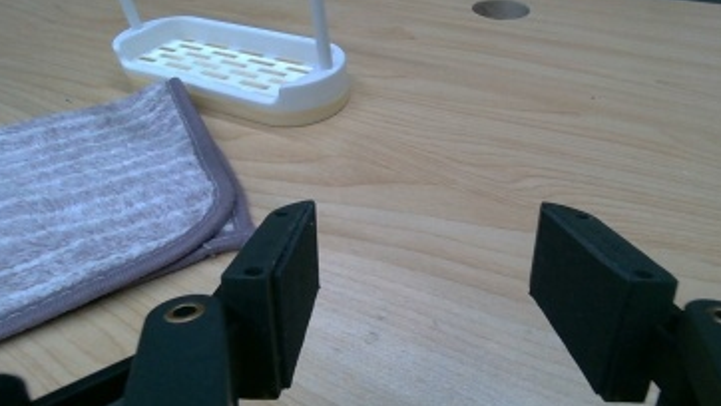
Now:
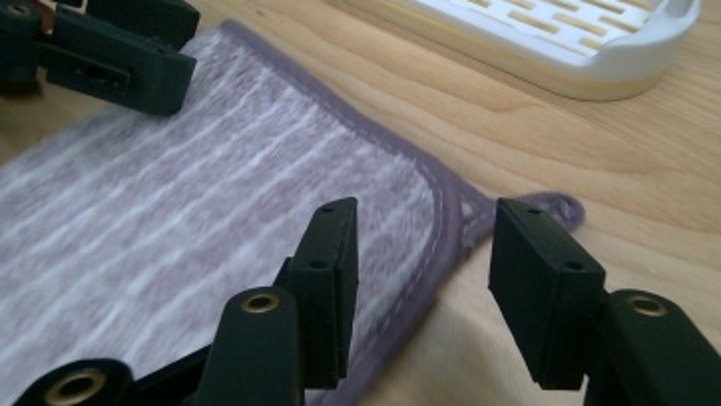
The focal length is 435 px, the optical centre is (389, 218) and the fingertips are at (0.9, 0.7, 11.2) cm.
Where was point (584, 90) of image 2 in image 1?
[281, 119]
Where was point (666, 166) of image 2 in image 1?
[328, 155]
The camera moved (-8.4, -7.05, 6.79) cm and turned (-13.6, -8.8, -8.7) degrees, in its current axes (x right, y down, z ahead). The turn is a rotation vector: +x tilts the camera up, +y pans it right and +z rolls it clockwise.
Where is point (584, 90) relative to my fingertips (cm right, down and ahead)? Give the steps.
Same point in image 1: (281, 119)
Lens distortion: small
Corrected for the turn = (281, 119) rotated by (13.6, 8.8, 8.7) degrees = (369, -6)
Disparity in x = 369 − 584 = -215 px
Pixels from centre = 369 − 389 = -20 px
Depth = (focal length × move right − pixels from centre × move ahead) / disparity = (435 × (-8.4) − (-20) × 6.79) / (-215) = (-3654 − (-135.8)) / (-215) = -3518.2 / (-215) = 16.4 cm
Right of the camera = (x − centre x) × depth / focal length = (584 − 389) × 16.4 / 435 = 7.4 cm
Down from the camera = (y − centre y) × depth / focal length = (90 − 218) × 16.4 / 435 = -4.8 cm
Offset = (right, down, depth) − fingertips = (7.4, -4.8, 16.4) − (0.9, 0.7, 11.2) = (6.5, -5.5, 5.2) cm
Would the fingertips close on that exact spot? no
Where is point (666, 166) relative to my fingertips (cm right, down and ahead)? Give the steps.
Same point in image 1: (328, 155)
Lens distortion: small
Corrected for the turn = (328, 155) rotated by (13.6, 8.8, 8.7) degrees = (412, 41)
Disparity in x = 412 − 666 = -254 px
Pixels from centre = 412 − 389 = 23 px
Depth = (focal length × move right − pixels from centre × move ahead) / disparity = (435 × (-8.4) − 23 × 6.79) / (-254) = (-3654 − 156.17) / (-254) = -3810.17 / (-254) = 15.0 cm
Right of the camera = (x − centre x) × depth / focal length = (666 − 389) × 15.0 / 435 = 9.6 cm
Down from the camera = (y − centre y) × depth / focal length = (166 − 218) × 15.0 / 435 = -1.8 cm
Offset = (right, down, depth) − fingertips = (9.6, -1.8, 15.0) − (0.9, 0.7, 11.2) = (8.7, -2.5, 3.8) cm
Would the fingertips close on that exact spot? no
